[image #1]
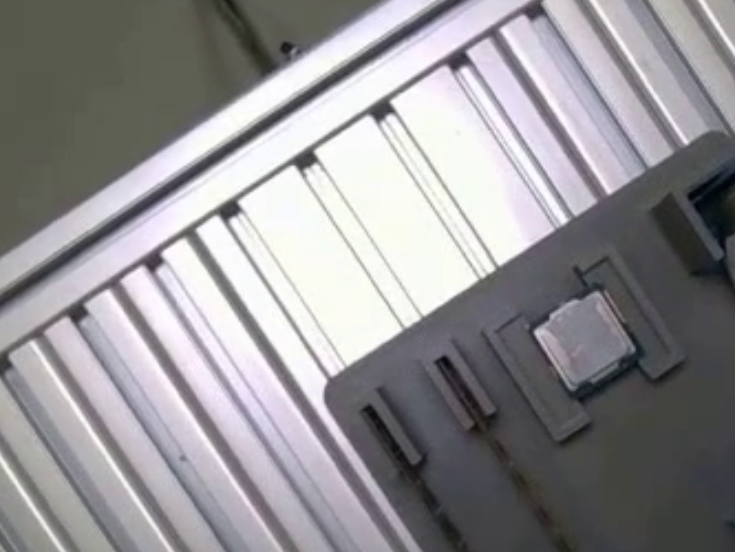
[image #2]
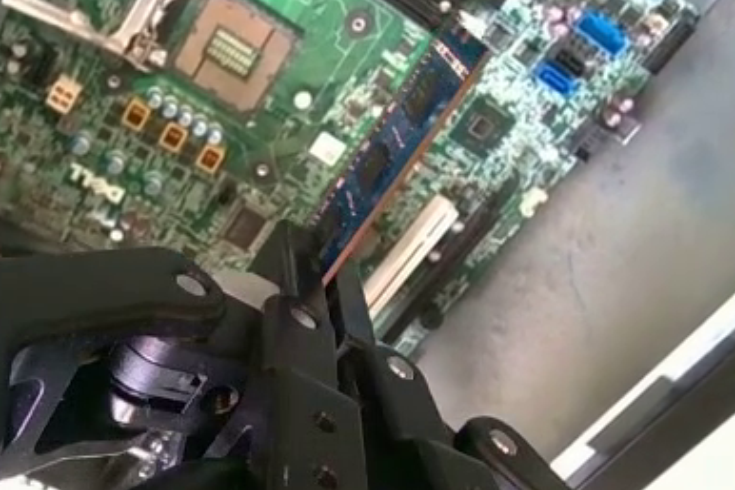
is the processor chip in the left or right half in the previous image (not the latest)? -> right
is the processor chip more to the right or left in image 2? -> left
